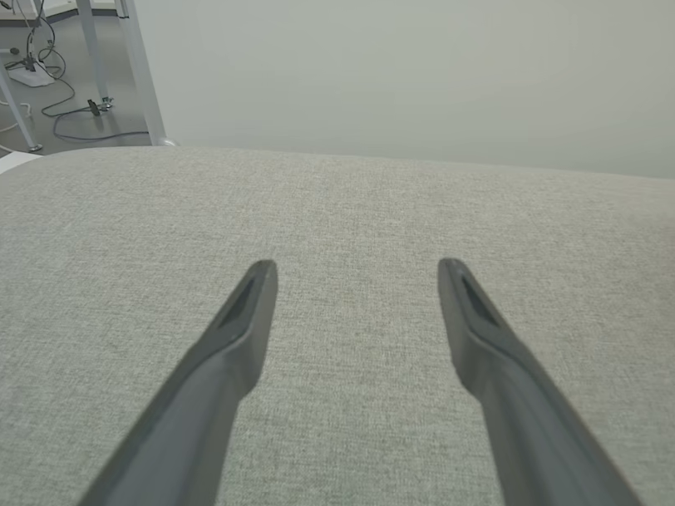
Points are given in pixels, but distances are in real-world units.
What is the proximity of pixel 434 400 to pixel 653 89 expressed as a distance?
1.824ft

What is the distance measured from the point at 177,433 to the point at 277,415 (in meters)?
0.117

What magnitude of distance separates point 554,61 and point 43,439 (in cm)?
60.5

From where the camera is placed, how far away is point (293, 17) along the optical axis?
20.06 inches

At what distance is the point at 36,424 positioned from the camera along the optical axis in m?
0.166

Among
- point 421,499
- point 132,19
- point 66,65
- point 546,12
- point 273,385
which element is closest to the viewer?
point 421,499

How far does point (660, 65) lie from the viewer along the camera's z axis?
0.479 m

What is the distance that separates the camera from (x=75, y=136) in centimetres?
123.0

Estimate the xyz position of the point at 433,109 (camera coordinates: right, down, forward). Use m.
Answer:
(0.134, -0.201, 0.556)

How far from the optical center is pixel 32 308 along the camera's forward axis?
215 millimetres

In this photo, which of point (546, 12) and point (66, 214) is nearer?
point (66, 214)

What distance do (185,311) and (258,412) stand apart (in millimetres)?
72

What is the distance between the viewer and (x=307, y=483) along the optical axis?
0.496 feet

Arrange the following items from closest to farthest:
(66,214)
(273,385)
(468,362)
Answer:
(468,362)
(273,385)
(66,214)

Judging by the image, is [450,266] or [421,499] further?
[421,499]

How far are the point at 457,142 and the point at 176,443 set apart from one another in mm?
589

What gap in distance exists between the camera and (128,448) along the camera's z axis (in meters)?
0.059

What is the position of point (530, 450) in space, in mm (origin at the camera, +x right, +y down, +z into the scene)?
(29, 30, 60)

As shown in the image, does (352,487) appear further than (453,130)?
No

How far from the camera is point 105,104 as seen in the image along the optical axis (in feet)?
4.544

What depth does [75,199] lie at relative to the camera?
0.301 meters

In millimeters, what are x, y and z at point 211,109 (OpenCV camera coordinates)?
(-190, -218, 608)

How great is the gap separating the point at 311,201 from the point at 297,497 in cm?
19.6
